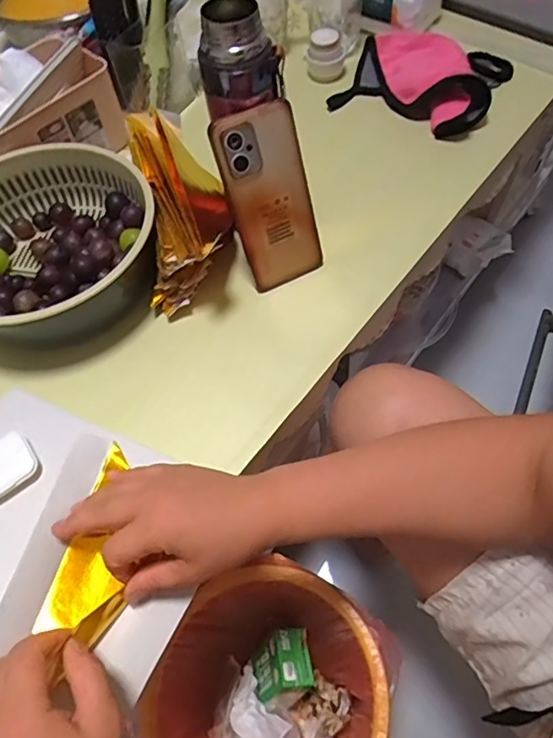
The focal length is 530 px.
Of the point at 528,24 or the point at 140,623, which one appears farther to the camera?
the point at 528,24

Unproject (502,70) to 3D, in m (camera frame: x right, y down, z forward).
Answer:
(0.303, -0.399, 0.683)

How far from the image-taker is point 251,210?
0.477 meters

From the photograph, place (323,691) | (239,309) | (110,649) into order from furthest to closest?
1. (323,691)
2. (239,309)
3. (110,649)

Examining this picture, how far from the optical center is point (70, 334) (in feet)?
1.701

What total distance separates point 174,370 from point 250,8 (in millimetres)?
311

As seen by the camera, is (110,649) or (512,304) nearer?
(110,649)

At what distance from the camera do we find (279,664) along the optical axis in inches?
24.19

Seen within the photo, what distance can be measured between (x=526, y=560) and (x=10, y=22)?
886mm

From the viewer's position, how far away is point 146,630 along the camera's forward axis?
395 millimetres

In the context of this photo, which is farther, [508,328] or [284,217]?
[508,328]

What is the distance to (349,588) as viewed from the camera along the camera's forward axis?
827 mm

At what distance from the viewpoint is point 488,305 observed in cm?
118.9

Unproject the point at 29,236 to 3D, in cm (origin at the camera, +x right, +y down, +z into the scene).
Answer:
(-27.3, -14.7, 58.7)

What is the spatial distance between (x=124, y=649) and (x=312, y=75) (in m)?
0.692

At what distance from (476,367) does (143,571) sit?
1056 millimetres

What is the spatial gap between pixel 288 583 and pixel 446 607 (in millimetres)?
208

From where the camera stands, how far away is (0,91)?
0.607m

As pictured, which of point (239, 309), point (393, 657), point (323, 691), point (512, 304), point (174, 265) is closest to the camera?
point (174, 265)

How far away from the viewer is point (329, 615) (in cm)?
61.0

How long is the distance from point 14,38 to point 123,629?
77.6cm

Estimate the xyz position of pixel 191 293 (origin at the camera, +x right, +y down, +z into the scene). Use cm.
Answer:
(-8.4, -7.4, 51.9)

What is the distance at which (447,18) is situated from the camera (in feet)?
2.567
